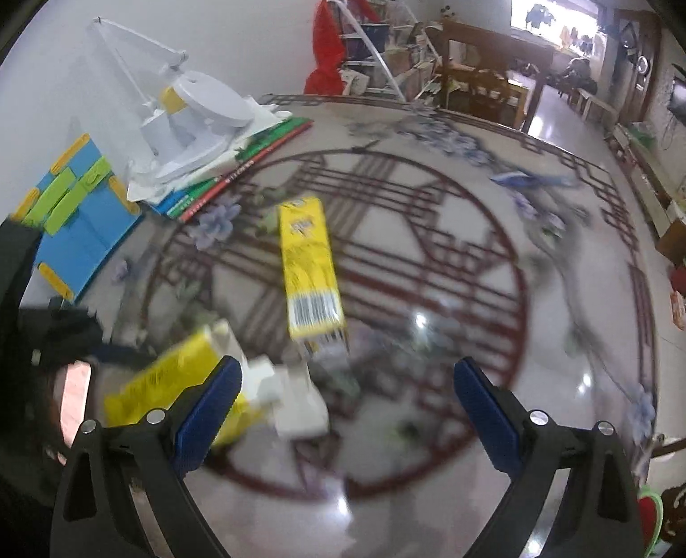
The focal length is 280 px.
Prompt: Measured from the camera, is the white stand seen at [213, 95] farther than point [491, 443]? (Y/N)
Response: Y

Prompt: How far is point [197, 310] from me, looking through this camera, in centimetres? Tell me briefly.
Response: Point [197, 310] sits 25.8 cm from the camera.

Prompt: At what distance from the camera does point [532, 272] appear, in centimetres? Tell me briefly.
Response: Point [532, 272] has a depth from the camera of 24.0 cm.

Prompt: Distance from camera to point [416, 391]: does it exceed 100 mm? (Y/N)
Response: Y

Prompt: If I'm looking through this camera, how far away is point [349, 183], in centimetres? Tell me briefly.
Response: Point [349, 183] is at a depth of 34.0 cm.

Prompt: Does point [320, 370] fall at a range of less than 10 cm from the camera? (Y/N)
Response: N

